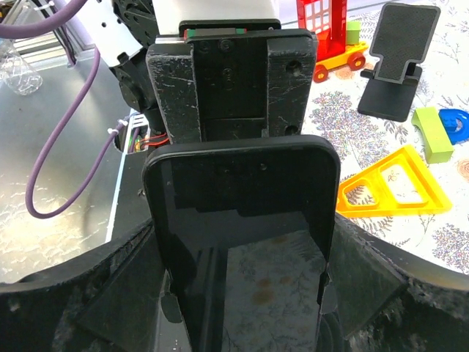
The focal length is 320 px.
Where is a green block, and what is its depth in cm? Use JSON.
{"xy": [425, 119], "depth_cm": 41.2}
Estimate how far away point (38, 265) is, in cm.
42.7
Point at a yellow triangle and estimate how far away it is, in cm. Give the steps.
Pixel: (436, 204)
Edge pixels: (358, 217), (432, 175)
Size in the image = sqrt((432 - 358)^2 + (217 - 175)^2) = 85 px
Actual size ≈ 10.2 cm
Distance = focal length * actual size / size in the image = 320 * 10.2 / 85 = 38.4 cm
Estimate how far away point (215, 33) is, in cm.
14.4
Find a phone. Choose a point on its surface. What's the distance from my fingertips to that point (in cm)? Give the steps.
Where the fingertips would meet: at (246, 218), depth ≈ 14.9 cm
Phone: at (242, 192), depth ≈ 11.4 cm
Ahead = object depth - fingertip depth = 11.4 - 14.9 = -3.5 cm
Right of the fingertips ≈ -0.1 cm
Down from the fingertips ≈ -1.4 cm
Total distance = sqrt(ahead^2 + right^2 + down^2) = sqrt((-3.5)^2 + (-0.1)^2 + (-1.4)^2) = 3.8 cm
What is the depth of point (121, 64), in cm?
38.7
